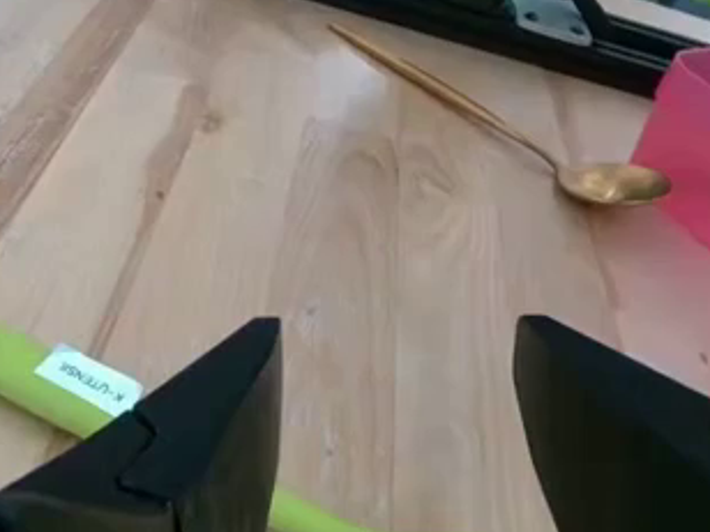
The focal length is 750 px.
Operator: how far away is the point at (185, 429) from the camera in this shot
Robot: 69 millimetres
Operator: Now determine: the point at (102, 464) or the point at (17, 233), which is farther from the camera?
Robot: the point at (17, 233)
Operator: Depth reading at the point at (413, 325)?
Robot: 277 millimetres
Operator: Distance, the point at (185, 429) to the point at (487, 127)?
Robot: 349 millimetres
